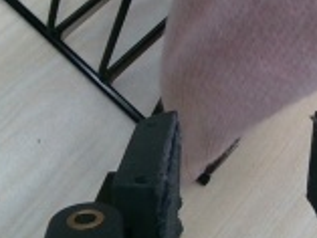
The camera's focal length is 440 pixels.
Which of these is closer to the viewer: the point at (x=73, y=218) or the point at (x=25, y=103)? the point at (x=73, y=218)
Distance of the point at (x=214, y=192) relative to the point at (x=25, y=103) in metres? about 0.094 metres
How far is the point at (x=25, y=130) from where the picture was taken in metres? about 0.201 metres
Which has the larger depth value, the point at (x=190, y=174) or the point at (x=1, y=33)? the point at (x=1, y=33)
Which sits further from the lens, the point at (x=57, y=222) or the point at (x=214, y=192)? the point at (x=214, y=192)
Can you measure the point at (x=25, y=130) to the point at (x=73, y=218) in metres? about 0.136 metres
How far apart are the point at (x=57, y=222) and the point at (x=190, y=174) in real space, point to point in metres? about 0.101 metres
